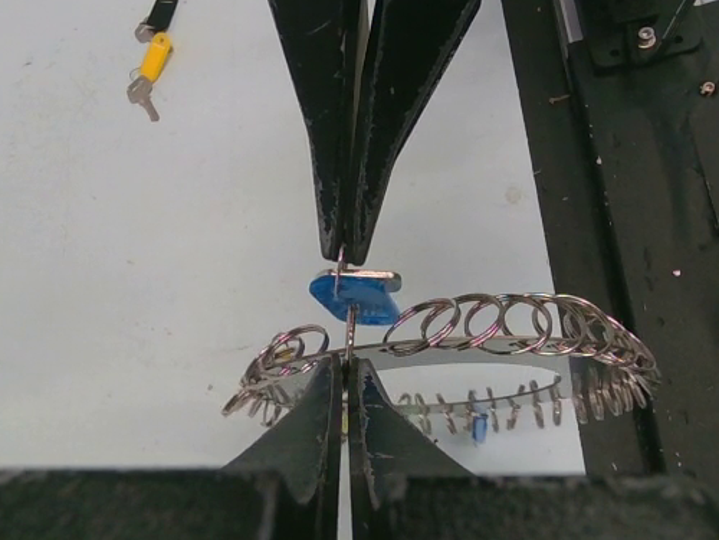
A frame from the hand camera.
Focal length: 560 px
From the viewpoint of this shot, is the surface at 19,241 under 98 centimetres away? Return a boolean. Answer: True
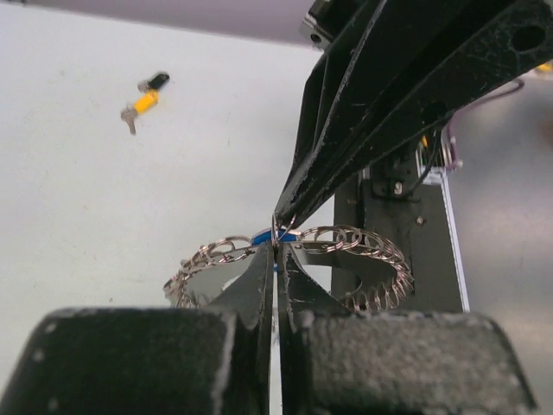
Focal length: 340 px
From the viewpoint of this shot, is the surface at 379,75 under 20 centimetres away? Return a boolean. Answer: True
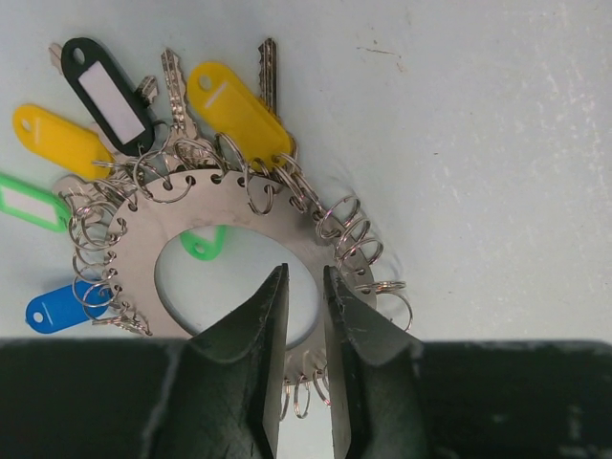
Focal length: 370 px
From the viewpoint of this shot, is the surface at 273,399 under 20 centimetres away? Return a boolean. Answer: True
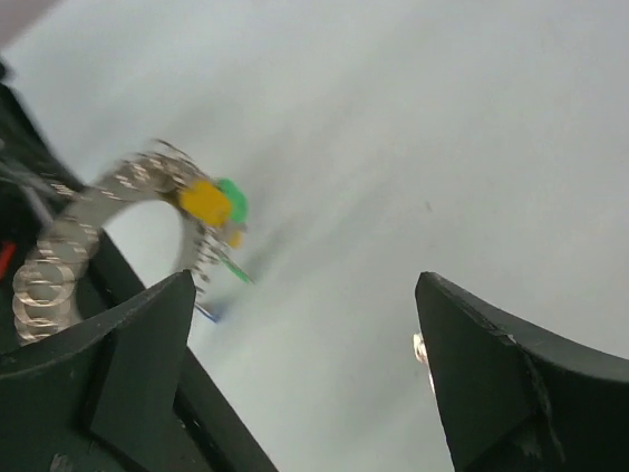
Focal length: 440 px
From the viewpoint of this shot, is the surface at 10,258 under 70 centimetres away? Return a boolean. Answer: True
